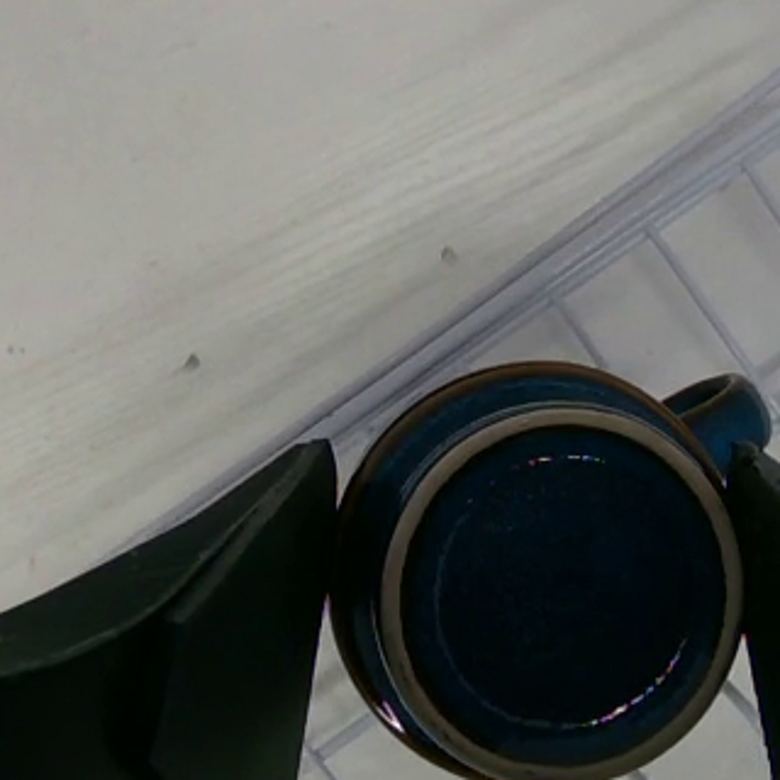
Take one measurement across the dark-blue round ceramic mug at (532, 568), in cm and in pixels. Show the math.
Actual size ≈ 5.6 cm
Edge pixels: (343, 543), (741, 597)
Apparent size = sqrt((741 - 343)^2 + (597 - 543)^2) = 402 px
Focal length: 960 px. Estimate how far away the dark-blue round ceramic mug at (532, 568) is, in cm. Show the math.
Depth = focal length * actual size / apparent size = 960 * 5.6 / 402 = 13.4 cm
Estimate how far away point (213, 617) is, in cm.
9.6
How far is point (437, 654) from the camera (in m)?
0.13
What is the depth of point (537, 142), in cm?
26.7
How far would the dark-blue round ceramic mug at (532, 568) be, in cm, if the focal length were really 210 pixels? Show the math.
Depth = focal length * actual size / apparent size = 210 * 5.6 / 402 = 2.9 cm
